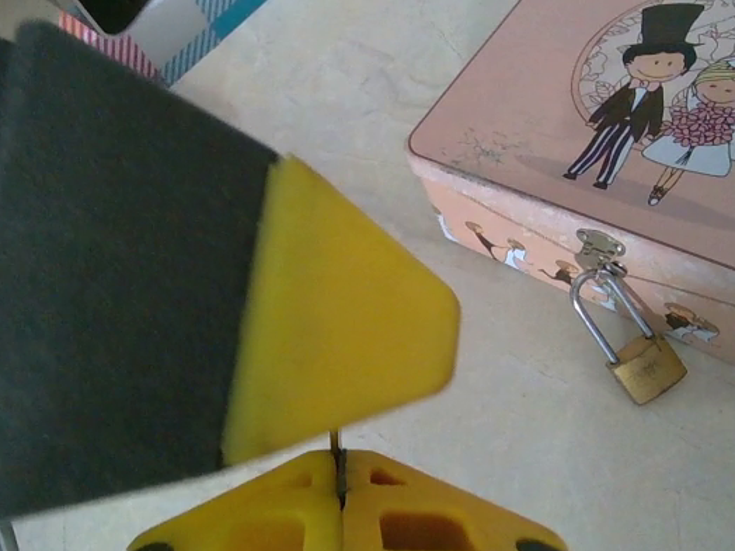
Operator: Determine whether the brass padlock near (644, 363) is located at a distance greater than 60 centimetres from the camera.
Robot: No.
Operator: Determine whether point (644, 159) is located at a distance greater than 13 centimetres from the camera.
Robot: Yes.
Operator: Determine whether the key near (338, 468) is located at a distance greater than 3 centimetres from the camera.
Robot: Yes.
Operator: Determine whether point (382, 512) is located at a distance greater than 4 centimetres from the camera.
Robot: Yes.
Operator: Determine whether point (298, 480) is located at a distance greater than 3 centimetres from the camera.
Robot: Yes.
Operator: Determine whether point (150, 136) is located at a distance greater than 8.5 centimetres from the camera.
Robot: No.
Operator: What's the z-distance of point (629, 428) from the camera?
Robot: 28 centimetres.
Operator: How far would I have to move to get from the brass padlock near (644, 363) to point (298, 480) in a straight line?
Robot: 24 centimetres.
